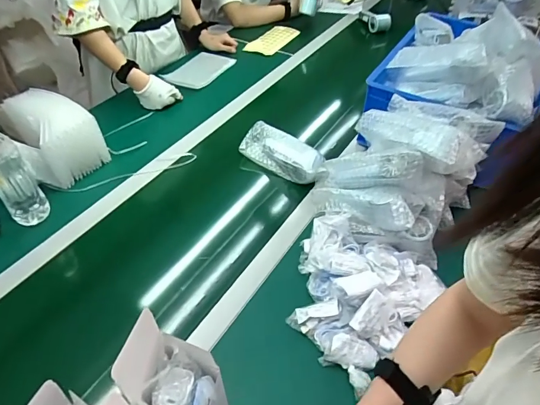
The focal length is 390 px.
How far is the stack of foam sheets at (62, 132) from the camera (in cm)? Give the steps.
Edges: (24, 91), (84, 176)
True size ≈ 22.4 cm
Size in pixels = √((84 - 24)² + (176 - 91)²) = 104 px
Distance = focal length × true size / size in pixels = 390 × 22.4 / 104 = 84.0 cm
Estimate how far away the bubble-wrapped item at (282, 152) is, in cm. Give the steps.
Edges: (245, 134), (321, 174)
True size ≈ 18.8 cm
Size in pixels = √((321 - 245)² + (174 - 134)²) = 86 px
Distance = focal length × true size / size in pixels = 390 × 18.8 / 86 = 85.3 cm
